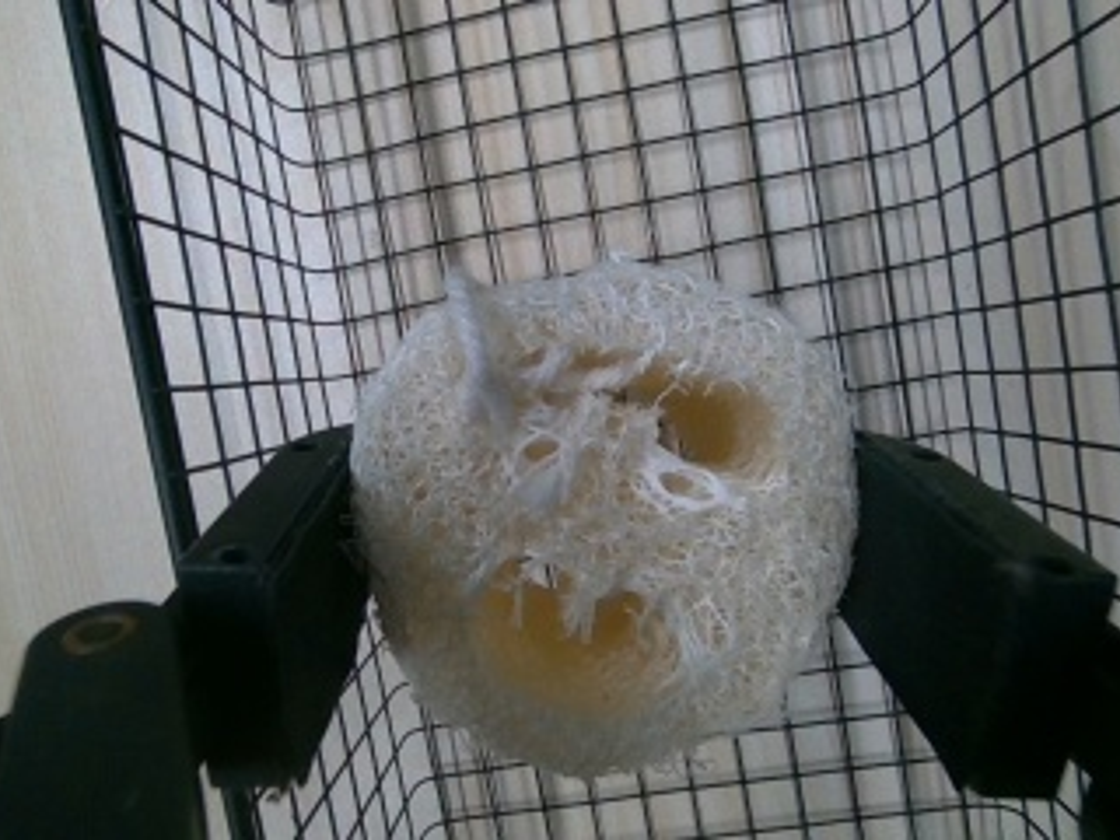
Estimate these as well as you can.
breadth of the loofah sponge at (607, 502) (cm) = 4.8
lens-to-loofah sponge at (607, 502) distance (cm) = 7.2
